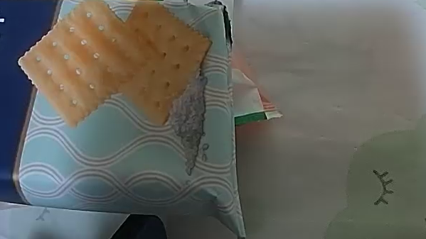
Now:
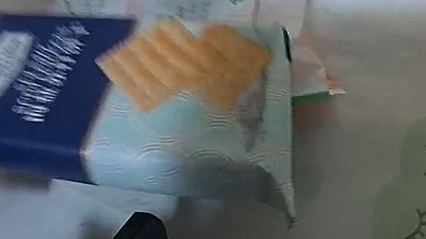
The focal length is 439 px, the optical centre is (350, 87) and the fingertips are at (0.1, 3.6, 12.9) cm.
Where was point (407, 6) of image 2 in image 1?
[345, 13]
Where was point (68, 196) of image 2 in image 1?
[10, 222]
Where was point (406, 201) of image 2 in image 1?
[358, 235]
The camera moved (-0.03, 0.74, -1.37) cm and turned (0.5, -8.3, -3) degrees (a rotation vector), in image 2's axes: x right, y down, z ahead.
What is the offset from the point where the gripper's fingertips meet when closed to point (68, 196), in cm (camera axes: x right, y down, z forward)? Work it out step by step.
In image 1: (10, 222)
Lens distortion: too large to triangulate
Depth ≈ 13.0 cm
Right of the camera ≈ -10.1 cm
Down from the camera ≈ 3.9 cm
From the fingertips = (right, down, depth) − fingertips = (-10.1, 3.9, 13.0) − (0.1, 3.6, 12.9) = (-10.2, 0.3, 0.1) cm
If I closed now, would that point be between the fingertips? no
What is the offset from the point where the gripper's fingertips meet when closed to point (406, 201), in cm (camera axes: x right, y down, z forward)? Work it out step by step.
In image 1: (358, 235)
Lens distortion: small
With the camera's turn undone = (358, 235) rotated by (-0.5, 8.3, 3) degrees = (414, 243)
Disparity in y = 243 − 201 = 42 px
Pixels from centre = 243 − 87 = 156 px
Depth = (focal length × move down − pixels from centre × move ahead) ÷ disparity = (439 × 0.74 − 156 × (-1.37)) ÷ 42 = (324.86 − (-213.72)) ÷ 42 = 538.58 ÷ 42 = 12.8 cm
Right of the camera ≈ 1.7 cm
Down from the camera ≈ 3.5 cm
From the fingertips = (right, down, depth) − fingertips = (1.7, 3.5, 12.8) − (0.1, 3.6, 12.9) = (1.6, -0.1, -0.1) cm
If I closed now, would that point be between the fingertips? yes
